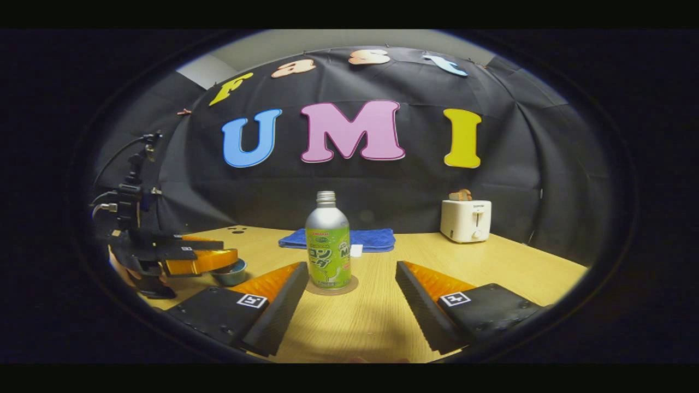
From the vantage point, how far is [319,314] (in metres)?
0.178

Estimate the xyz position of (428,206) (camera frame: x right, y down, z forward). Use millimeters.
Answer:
(276, 22, 575)

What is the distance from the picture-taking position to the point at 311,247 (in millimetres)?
231

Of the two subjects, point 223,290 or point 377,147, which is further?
point 377,147

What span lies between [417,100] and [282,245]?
705mm

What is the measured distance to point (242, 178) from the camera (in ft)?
2.022

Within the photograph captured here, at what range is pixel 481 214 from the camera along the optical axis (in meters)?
0.376

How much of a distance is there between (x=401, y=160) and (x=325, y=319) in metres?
0.536

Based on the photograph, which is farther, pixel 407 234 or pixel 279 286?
pixel 407 234

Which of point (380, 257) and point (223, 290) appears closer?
point (223, 290)

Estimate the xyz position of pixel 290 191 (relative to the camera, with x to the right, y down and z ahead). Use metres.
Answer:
(-0.226, -0.042, 0.619)

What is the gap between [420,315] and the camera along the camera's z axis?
0.077m

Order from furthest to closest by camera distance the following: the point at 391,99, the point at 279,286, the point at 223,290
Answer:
the point at 391,99 → the point at 279,286 → the point at 223,290

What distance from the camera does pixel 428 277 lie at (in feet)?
0.359

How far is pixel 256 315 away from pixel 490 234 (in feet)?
2.212

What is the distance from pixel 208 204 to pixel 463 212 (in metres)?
0.949

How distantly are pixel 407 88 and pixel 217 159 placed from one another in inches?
32.69

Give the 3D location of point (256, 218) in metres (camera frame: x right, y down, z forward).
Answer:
(-0.402, 0.082, 0.663)

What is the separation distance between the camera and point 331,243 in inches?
8.82

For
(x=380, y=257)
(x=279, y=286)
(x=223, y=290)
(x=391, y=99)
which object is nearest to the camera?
(x=223, y=290)

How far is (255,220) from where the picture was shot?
669mm

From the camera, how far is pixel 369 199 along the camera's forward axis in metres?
0.594

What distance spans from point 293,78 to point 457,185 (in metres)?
0.809
